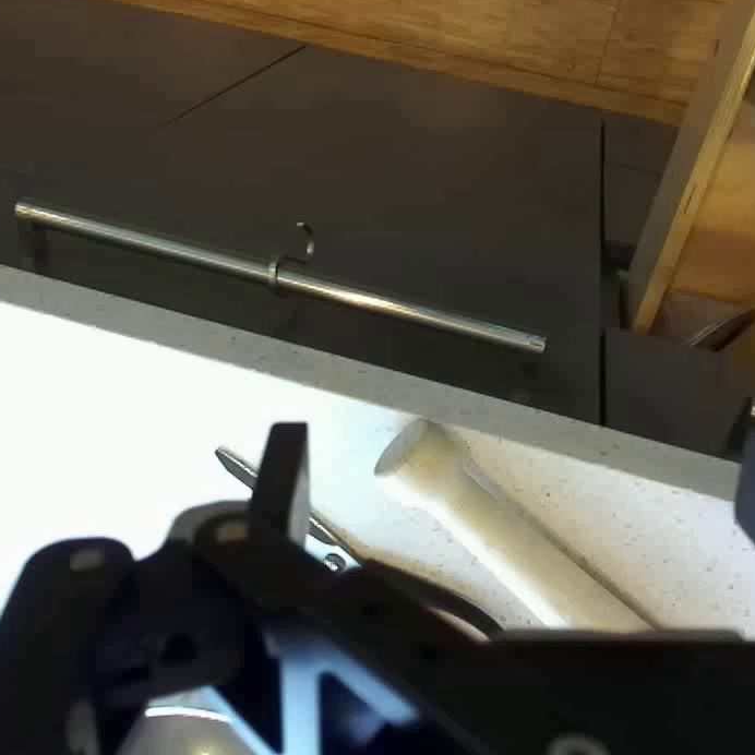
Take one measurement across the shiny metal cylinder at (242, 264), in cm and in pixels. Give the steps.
True size: about 32.2 cm
Opposite edges: (16, 204), (544, 345)
Apparent size = sqrt((544 - 16)^2 + (345 - 204)^2) = 547 px
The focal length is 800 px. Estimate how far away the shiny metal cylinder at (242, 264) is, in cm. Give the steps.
Depth = focal length * true size / apparent size = 800 * 32.2 / 547 = 47.1 cm
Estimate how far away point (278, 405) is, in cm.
41.8
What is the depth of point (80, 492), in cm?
48.9
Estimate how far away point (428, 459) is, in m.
0.380
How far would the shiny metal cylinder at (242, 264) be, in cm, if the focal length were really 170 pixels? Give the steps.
Depth = focal length * true size / apparent size = 170 * 32.2 / 547 = 10.0 cm
